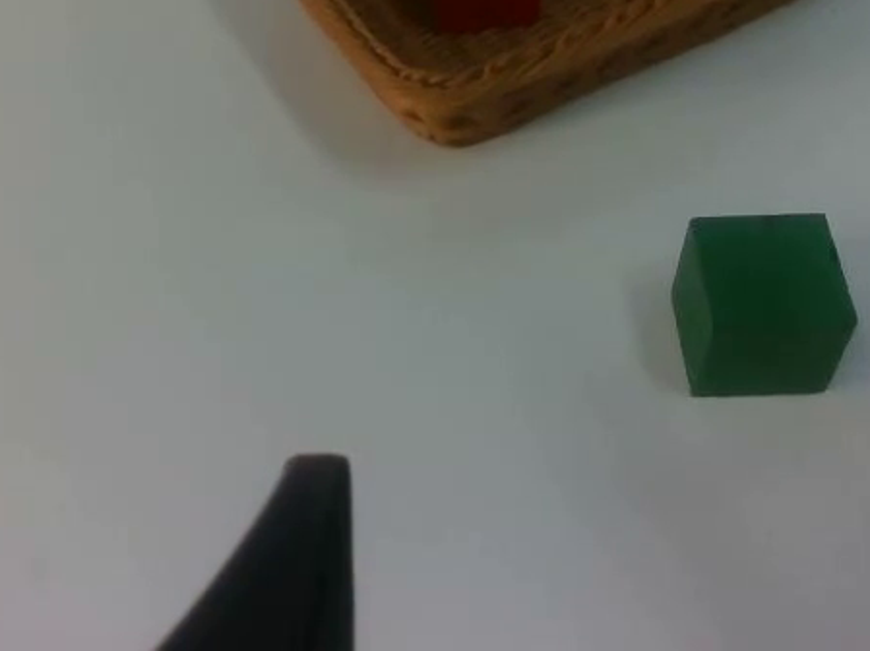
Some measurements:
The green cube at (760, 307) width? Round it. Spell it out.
seven centimetres
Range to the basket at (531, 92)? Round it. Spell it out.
fifty-one centimetres
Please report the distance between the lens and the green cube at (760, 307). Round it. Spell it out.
forty-two centimetres
